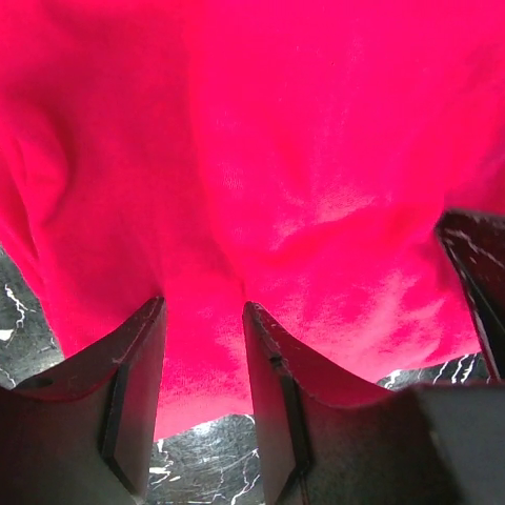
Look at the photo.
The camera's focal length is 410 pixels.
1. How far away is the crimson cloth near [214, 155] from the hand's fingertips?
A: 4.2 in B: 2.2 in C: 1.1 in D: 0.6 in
B
